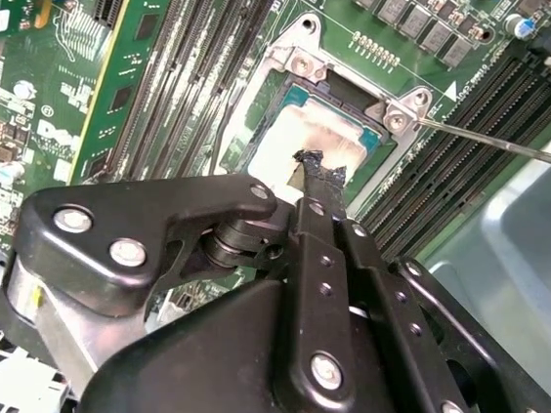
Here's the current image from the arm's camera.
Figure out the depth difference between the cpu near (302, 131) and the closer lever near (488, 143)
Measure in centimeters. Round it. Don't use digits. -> four centimetres
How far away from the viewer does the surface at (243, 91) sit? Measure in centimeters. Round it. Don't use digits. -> sixteen centimetres
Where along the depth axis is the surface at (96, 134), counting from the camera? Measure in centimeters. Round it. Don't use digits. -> fifteen centimetres
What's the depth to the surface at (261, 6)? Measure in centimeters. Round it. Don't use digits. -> fifteen centimetres
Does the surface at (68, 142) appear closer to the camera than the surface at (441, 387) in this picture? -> no
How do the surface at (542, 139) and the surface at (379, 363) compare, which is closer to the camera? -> the surface at (379, 363)
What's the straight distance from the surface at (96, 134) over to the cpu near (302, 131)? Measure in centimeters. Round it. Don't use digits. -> eight centimetres
